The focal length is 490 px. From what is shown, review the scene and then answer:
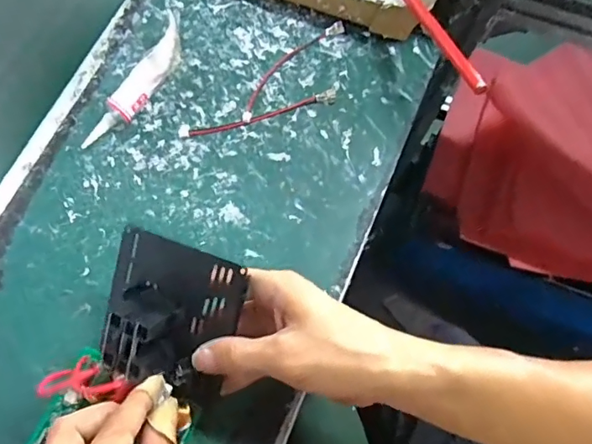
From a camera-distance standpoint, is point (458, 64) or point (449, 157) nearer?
point (458, 64)

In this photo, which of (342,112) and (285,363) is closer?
(285,363)

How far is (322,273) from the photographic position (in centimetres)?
37.6

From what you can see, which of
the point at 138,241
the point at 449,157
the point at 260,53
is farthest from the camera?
the point at 449,157

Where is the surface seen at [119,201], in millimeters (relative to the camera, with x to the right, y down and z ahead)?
(-142, -16, 382)

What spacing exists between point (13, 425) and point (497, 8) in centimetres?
58.3

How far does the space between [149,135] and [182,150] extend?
1.27 inches

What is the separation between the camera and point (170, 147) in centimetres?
40.2

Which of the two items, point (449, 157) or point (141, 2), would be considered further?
point (449, 157)

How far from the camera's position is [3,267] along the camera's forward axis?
0.36 m

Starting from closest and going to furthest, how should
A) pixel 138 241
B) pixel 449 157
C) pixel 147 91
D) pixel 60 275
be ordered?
pixel 138 241, pixel 60 275, pixel 147 91, pixel 449 157

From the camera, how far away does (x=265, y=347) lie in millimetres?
278

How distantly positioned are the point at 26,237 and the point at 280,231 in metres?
0.20

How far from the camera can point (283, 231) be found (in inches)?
15.15

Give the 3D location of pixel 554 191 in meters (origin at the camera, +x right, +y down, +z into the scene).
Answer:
(0.421, -0.050, 0.850)

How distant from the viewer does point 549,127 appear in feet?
3.20

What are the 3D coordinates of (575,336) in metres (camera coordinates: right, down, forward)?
(0.487, 0.202, 0.910)

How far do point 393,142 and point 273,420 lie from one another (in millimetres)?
240

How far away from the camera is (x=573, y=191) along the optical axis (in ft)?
2.78

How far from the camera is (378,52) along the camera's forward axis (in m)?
0.45

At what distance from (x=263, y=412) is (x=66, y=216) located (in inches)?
8.36

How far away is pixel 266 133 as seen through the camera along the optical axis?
1.355 ft

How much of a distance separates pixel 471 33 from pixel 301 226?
0.34 meters
